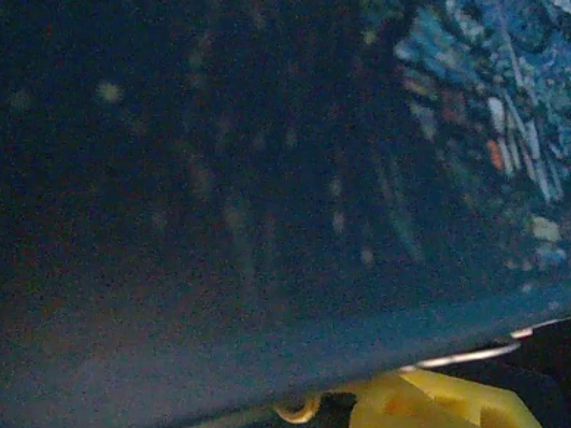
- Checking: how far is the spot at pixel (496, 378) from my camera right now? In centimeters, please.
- The camera is 13.2 cm from the spot at pixel (496, 378).
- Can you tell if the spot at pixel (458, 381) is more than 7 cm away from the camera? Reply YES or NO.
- YES
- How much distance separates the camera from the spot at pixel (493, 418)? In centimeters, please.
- It's 12.9 cm away.
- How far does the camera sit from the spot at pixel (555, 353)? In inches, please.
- Somewhere near 6.3 in.
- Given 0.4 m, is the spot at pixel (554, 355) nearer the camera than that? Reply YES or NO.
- YES
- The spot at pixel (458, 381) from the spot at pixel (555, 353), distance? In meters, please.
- That's roughly 0.047 m.
